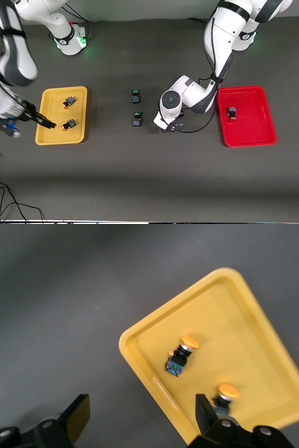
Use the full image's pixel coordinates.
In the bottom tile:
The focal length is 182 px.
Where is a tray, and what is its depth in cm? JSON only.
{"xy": [140, 350], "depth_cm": 39.5}
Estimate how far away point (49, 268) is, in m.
0.388
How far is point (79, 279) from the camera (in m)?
0.383
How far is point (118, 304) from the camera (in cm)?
38.2
